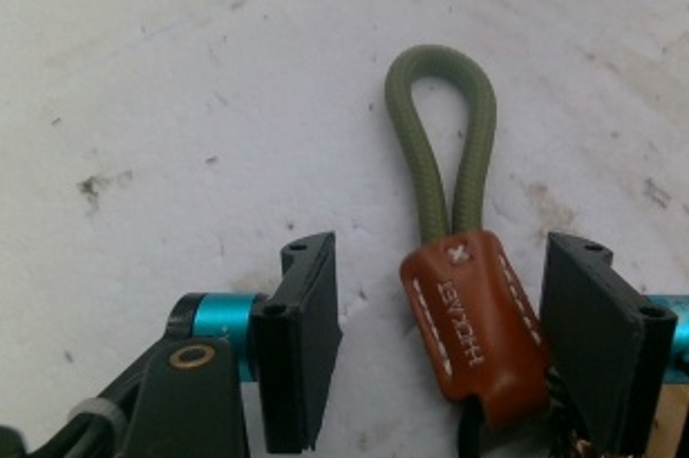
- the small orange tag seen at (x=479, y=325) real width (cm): 2.4
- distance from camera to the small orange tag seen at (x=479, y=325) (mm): 103
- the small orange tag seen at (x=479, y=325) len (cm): 4.2
